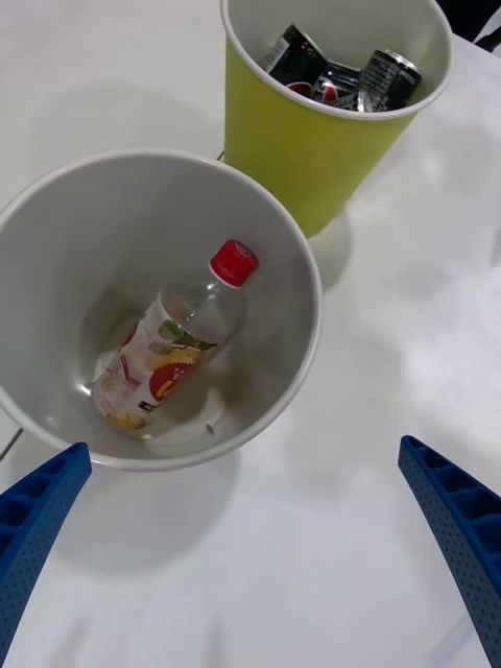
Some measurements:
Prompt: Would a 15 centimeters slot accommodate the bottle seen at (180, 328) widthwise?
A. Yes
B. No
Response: A. Yes

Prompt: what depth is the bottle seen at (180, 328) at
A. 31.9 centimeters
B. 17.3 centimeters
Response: A. 31.9 centimeters

